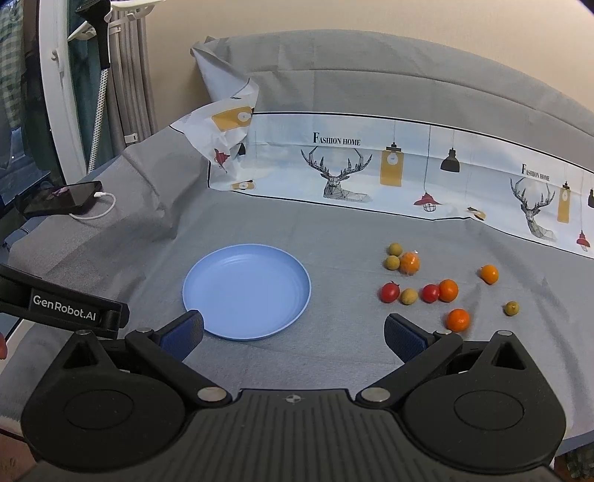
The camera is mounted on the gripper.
Q1. To make the centring error on the fruits worse, should the camera be rotated right or left?
A1. left

Q2. Which side border of the image, left or right, has less space between it and the fruits?
A2. right

